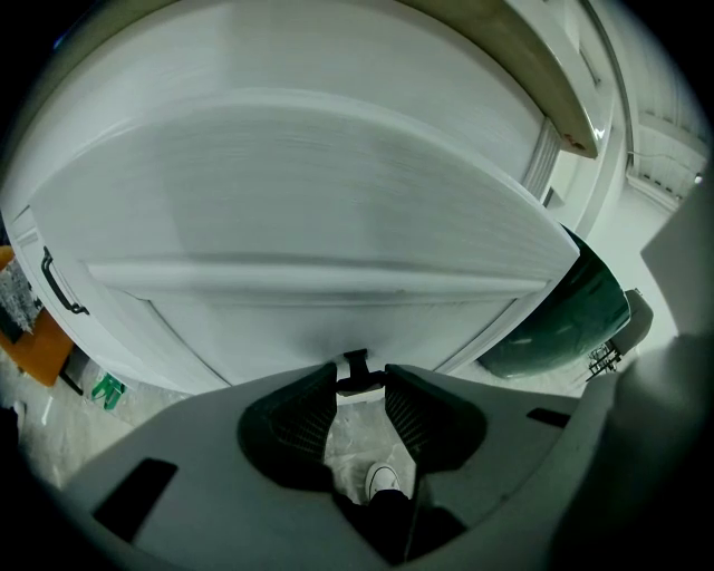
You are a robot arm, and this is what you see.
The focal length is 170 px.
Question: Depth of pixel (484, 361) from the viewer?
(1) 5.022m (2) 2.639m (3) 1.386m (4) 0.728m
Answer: 4

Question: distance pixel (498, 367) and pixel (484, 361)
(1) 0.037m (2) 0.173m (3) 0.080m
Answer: 3

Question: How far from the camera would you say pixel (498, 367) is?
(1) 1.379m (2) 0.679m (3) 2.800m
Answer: 2

